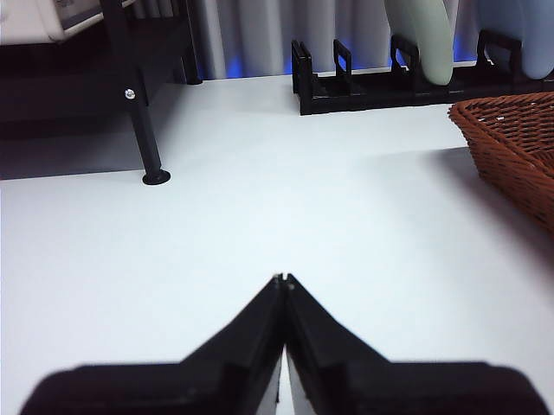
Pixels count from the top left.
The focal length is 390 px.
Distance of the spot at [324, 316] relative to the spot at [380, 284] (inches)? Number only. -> 7.6
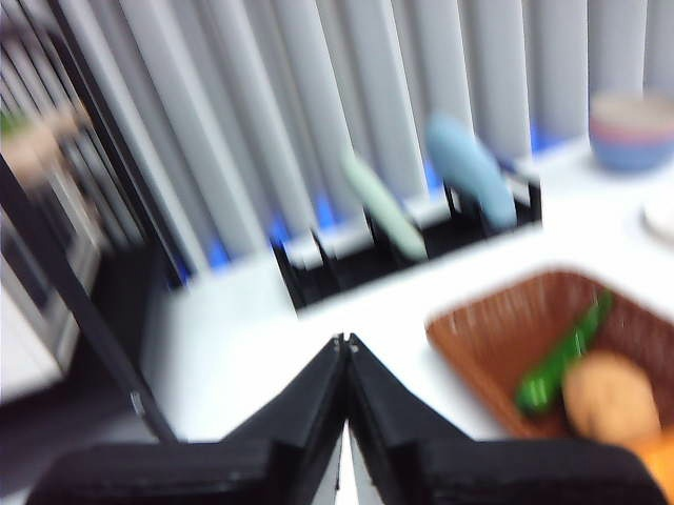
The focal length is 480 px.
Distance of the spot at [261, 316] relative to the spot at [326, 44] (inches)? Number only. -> 17.4
